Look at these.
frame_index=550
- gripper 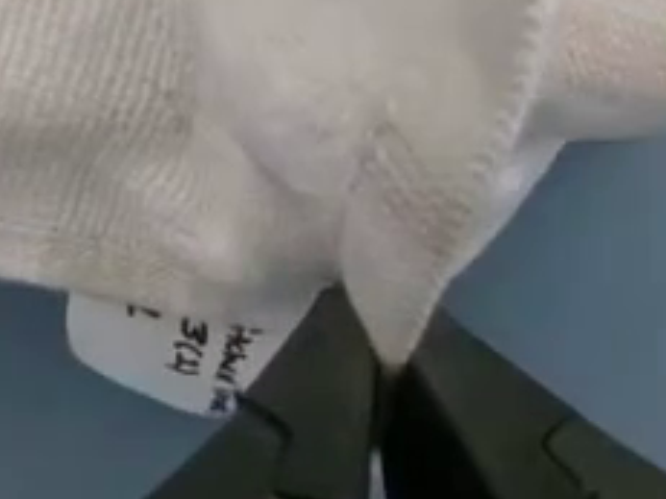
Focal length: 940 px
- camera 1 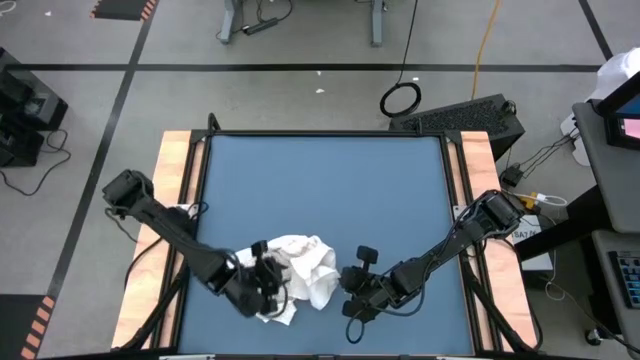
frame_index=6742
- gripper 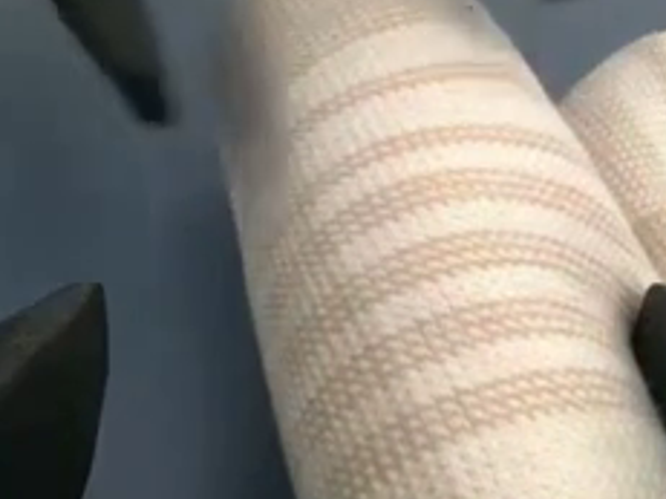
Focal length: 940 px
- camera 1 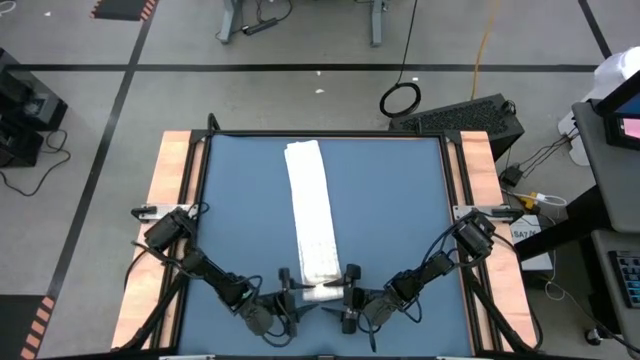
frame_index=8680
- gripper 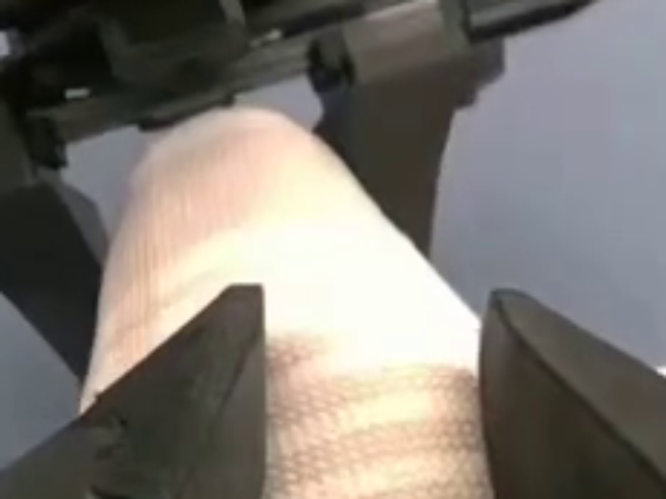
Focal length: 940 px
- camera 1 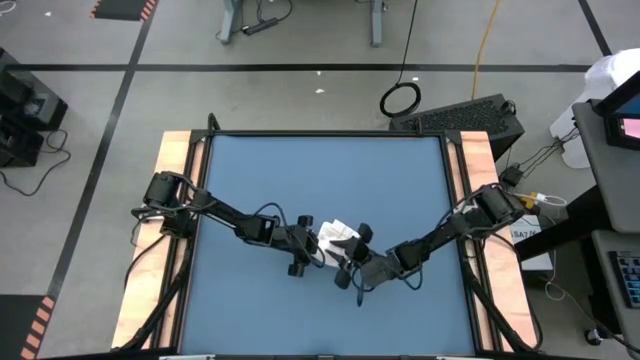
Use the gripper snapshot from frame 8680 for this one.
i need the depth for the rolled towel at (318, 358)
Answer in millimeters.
about 104 millimeters
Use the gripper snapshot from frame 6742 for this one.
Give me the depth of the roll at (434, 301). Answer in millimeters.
about 99 millimeters
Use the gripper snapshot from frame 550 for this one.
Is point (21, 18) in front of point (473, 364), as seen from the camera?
no
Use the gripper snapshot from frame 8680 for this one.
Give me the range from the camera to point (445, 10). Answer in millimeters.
about 162 millimeters
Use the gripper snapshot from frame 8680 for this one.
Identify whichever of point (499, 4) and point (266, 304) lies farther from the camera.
point (499, 4)
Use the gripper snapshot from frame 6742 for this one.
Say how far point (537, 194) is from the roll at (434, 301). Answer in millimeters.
about 19 millimeters
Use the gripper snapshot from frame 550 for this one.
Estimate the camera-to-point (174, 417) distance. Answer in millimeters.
about 168 millimeters
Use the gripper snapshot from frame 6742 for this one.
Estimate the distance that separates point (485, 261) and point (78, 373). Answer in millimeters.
about 44 millimeters
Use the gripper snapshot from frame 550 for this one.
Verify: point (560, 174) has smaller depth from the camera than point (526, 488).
no
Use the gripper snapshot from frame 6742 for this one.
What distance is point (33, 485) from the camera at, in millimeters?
about 84 millimeters
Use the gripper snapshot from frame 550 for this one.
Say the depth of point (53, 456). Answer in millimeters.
about 163 millimeters
